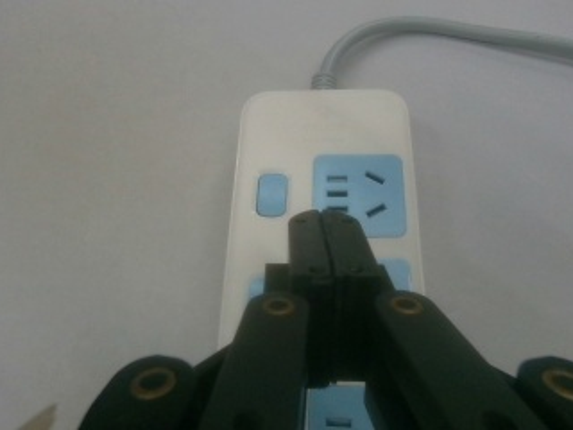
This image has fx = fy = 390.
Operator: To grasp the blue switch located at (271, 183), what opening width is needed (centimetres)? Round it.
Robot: 1 cm
